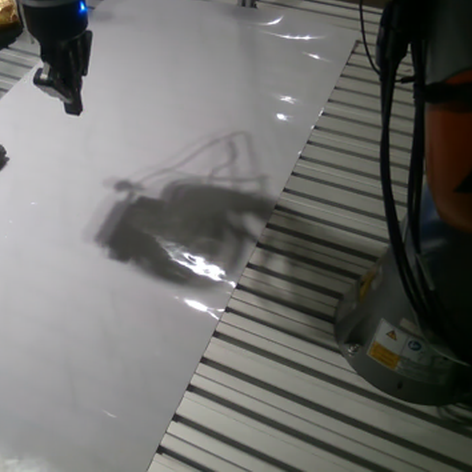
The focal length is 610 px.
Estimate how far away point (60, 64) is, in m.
0.759
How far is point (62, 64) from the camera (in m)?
0.762
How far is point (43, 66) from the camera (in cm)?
74.6
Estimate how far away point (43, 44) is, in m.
0.734
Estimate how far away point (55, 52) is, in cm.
74.0
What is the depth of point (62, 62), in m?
0.760
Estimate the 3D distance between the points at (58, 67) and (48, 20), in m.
0.065
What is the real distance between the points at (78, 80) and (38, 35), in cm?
10.1
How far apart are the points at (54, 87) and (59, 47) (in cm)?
4.8
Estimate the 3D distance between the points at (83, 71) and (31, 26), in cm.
11.5
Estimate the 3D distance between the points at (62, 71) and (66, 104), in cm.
5.9
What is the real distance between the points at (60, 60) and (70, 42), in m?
0.031
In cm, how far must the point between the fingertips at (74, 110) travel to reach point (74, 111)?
1.7
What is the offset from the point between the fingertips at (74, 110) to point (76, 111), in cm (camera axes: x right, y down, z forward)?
0.6, 0.5, -1.6
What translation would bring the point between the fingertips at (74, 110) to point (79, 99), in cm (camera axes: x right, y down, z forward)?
0.9, -1.2, -1.1
